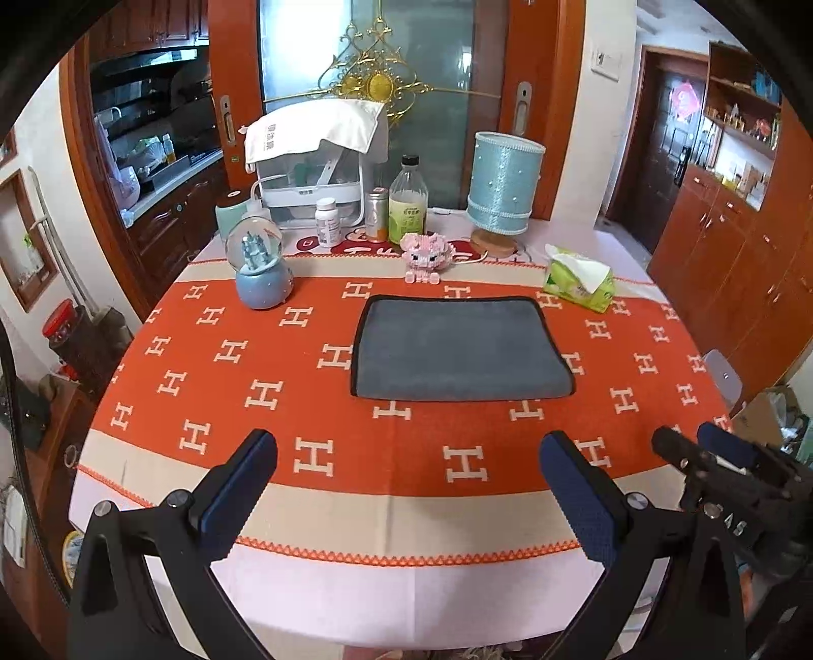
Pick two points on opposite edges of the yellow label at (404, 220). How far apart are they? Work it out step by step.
Actual span ≈ 6.7 cm
Endpoints: (388, 220), (424, 220)
Span in pixels = 424 - 388 = 36 px
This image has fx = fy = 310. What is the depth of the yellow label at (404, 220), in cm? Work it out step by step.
Depth = focal length × actual span / span in pixels = 310 × 6.7 / 36 = 57.7 cm
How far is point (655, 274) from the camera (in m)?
1.74
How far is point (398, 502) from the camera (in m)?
0.30
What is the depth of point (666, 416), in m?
0.36
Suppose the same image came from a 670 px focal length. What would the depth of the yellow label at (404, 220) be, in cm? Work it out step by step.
Depth = focal length × actual span / span in pixels = 670 × 6.7 / 36 = 124.7 cm
